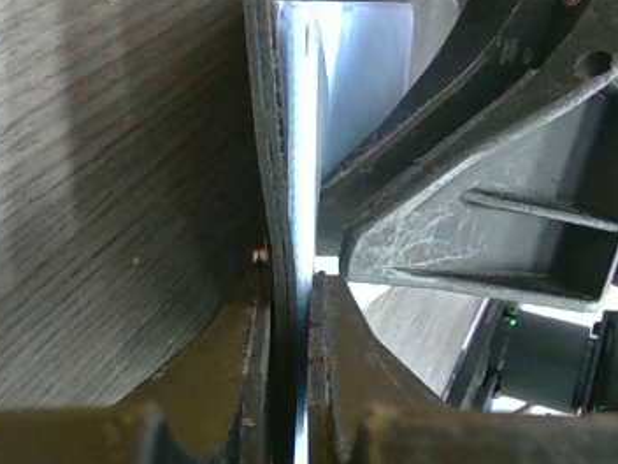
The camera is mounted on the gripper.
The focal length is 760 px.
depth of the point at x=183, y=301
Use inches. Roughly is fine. ~7 inches
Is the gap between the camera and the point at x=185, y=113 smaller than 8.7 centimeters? no
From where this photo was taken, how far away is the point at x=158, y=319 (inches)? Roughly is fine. ~6 inches
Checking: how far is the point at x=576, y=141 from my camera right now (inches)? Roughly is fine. ~8 inches
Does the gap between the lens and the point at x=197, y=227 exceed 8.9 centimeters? yes
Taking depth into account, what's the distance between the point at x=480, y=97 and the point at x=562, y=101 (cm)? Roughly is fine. ~3 centimeters
